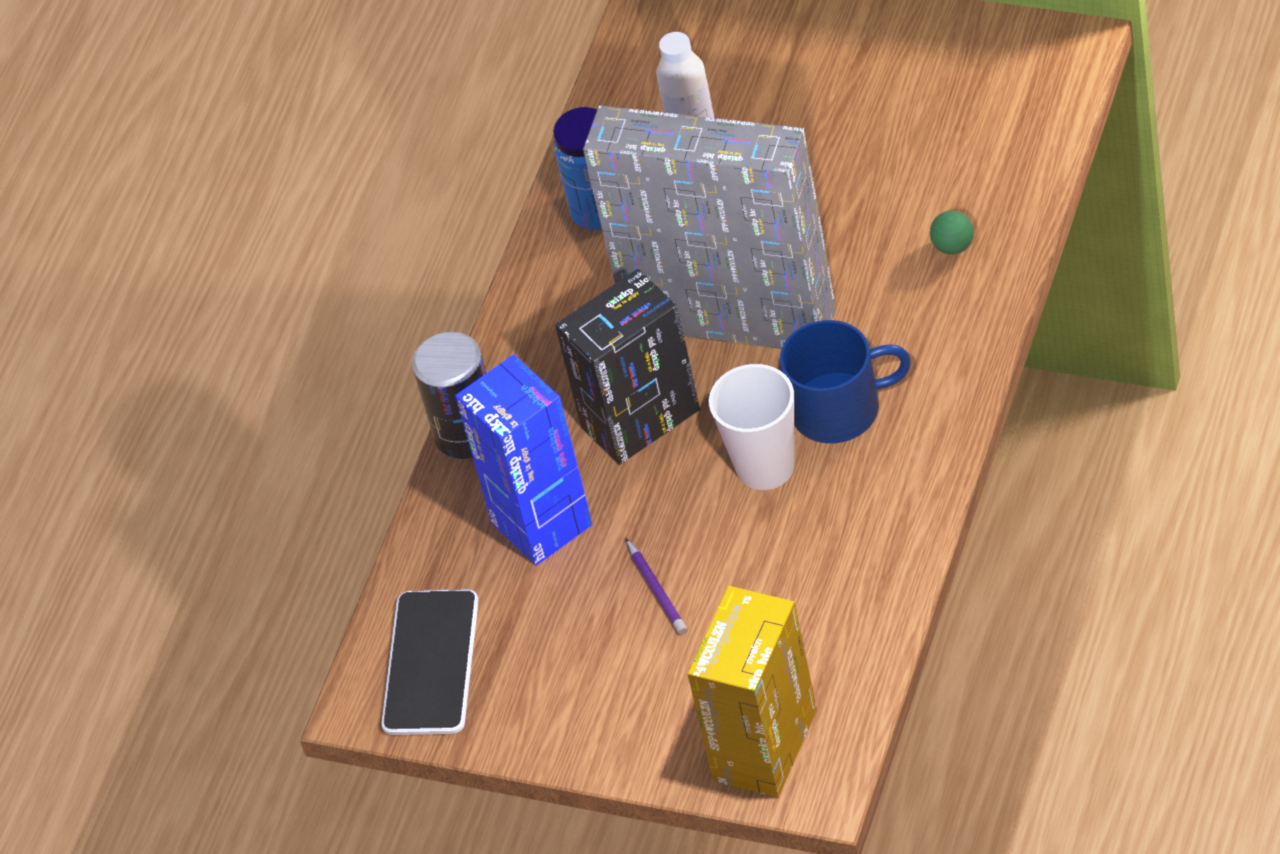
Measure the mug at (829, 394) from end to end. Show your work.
Real size ≈ 11.3 cm
Endpoints: (810, 438), (858, 329)
Size in the image = √((858 − 810)² + (438 − 329)²) = 119 px
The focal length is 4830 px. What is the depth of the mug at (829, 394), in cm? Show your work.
Depth = focal length × real size ÷ size in the image = 4830 × 11.3 ÷ 119 = 458.6 cm
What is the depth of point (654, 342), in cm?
452.1
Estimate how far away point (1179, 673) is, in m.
5.097
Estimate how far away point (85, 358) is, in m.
5.586
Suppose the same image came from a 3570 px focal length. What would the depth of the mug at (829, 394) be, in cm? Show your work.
Depth = focal length × real size ÷ size in the image = 3570 × 11.3 ÷ 119 = 339.0 cm
